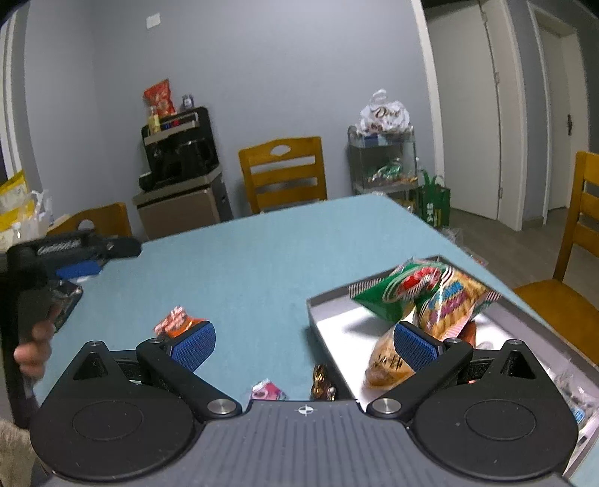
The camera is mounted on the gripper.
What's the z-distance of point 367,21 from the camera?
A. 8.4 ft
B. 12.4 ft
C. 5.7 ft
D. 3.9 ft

D. 3.9 ft

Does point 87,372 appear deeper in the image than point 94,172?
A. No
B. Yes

A. No

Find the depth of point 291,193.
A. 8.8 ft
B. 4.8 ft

B. 4.8 ft

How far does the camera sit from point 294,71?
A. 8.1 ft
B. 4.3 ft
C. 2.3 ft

B. 4.3 ft

